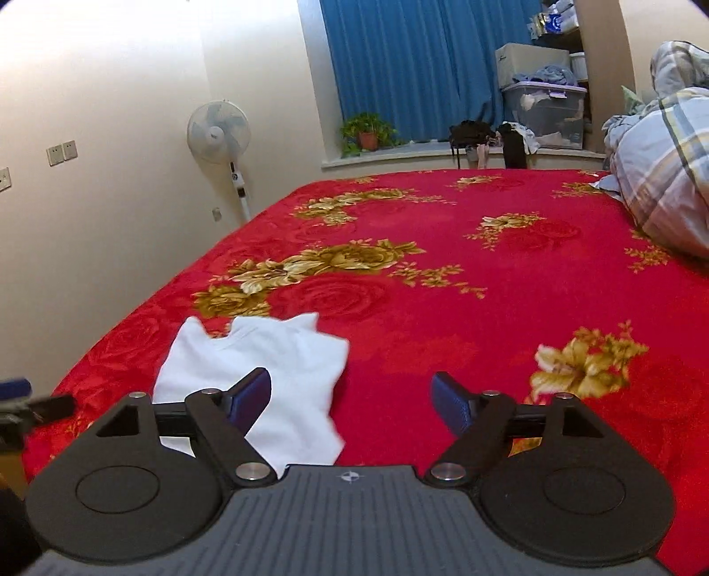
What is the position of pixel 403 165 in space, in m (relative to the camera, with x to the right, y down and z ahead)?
(0.348, -0.866, 2.073)

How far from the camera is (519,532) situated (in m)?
0.04

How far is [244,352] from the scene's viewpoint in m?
0.41

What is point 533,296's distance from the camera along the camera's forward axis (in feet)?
1.66

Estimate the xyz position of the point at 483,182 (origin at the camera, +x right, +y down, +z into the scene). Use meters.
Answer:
(0.558, -0.480, 1.269)

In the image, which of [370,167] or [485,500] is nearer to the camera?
[485,500]

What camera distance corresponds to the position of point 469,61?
79.57 inches

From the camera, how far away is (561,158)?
1712 millimetres

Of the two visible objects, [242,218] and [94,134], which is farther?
[242,218]

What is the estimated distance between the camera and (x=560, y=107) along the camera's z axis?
158.2 centimetres

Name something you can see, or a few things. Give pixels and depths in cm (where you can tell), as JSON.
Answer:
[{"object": "clear storage box", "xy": [550, 111]}, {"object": "cloth", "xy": [295, 384], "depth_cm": 34.9}]

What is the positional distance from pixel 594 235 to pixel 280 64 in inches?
83.40

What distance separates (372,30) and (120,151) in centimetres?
210.7

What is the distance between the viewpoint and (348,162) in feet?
6.98

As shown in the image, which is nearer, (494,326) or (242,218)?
(494,326)

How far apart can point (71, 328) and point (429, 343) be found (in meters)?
1.53

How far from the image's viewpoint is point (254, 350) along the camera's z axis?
1.345 feet

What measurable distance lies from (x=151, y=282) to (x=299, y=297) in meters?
1.43
